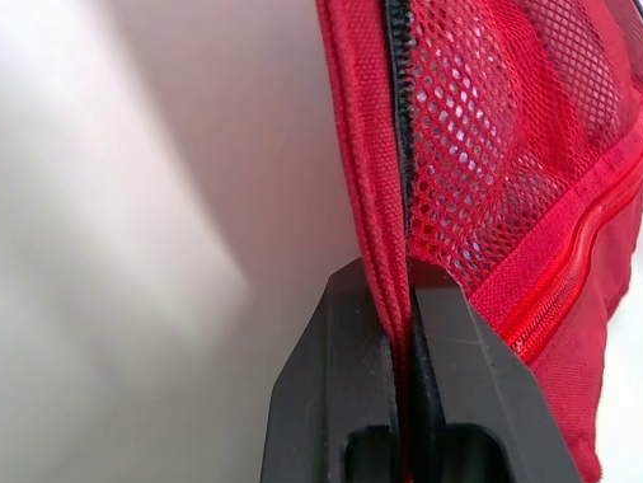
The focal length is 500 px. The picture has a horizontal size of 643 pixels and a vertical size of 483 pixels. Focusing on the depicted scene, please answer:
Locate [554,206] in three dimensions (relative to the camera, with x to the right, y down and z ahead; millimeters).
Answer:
(67, -10, 139)

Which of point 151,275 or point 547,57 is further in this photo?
point 547,57

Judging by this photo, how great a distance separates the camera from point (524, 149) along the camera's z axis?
0.462 ft

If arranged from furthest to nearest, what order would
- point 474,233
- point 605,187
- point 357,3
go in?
point 605,187 > point 474,233 > point 357,3

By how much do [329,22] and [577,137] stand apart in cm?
13.0

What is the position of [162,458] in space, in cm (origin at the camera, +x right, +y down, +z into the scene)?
(-2.3, 3.1, 7.2)

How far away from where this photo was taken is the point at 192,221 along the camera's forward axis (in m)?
0.084

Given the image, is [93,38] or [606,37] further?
[606,37]

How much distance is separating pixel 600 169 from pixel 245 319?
0.456ft

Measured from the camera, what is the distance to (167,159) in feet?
0.278

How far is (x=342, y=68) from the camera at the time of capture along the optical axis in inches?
2.53

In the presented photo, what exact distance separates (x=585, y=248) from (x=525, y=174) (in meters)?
0.029

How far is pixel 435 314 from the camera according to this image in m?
0.068

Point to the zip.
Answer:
[569, 287]

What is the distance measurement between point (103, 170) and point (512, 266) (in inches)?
3.56

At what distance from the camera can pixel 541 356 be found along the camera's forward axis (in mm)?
116

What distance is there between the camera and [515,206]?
125mm

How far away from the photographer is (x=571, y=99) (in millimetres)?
165
